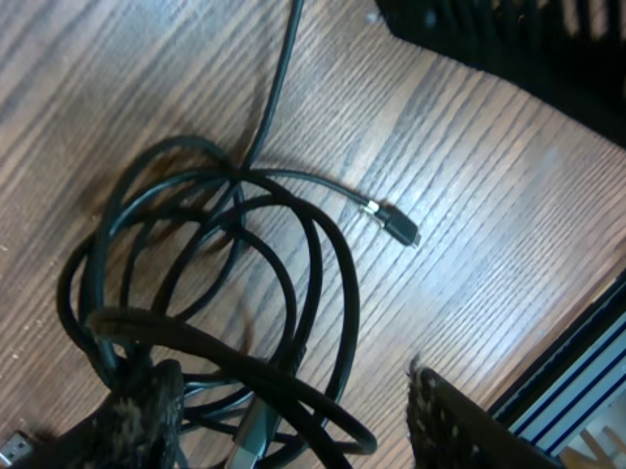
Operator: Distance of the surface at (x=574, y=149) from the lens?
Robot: 23.6 cm
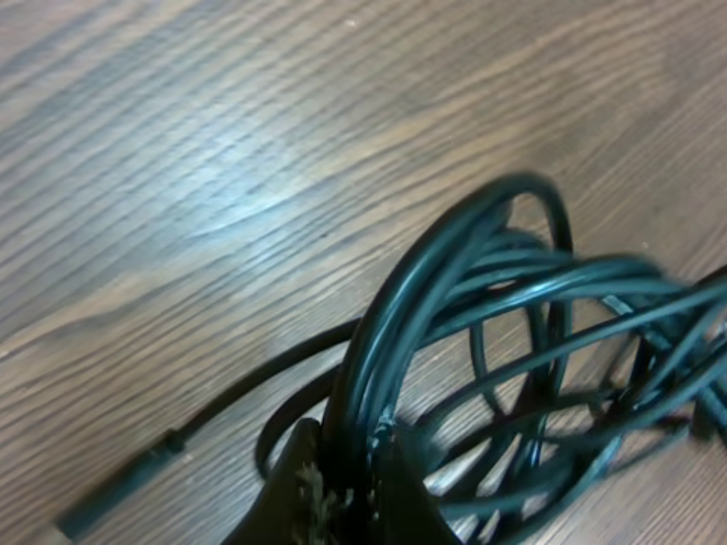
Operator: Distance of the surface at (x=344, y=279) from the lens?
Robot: 24.6 cm
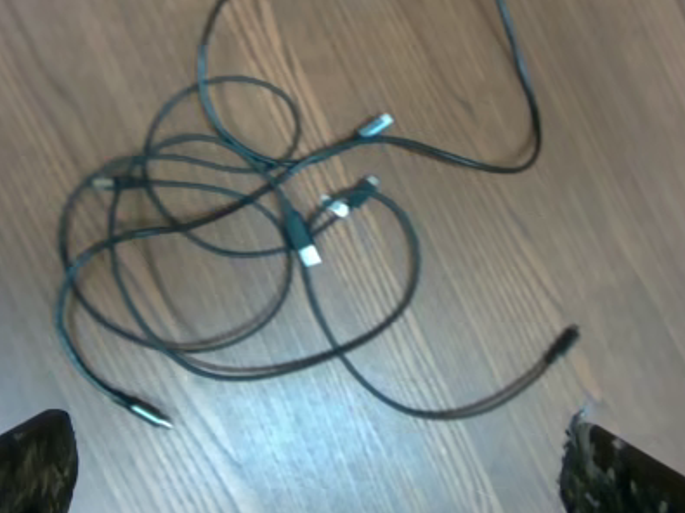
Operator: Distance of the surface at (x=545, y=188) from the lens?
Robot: 47.9 cm
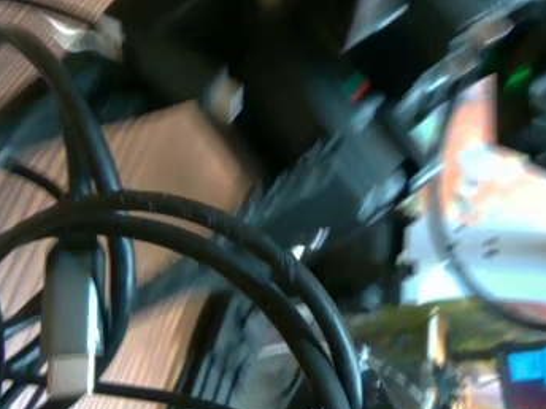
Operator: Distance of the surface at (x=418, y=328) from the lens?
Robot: 153.2 cm
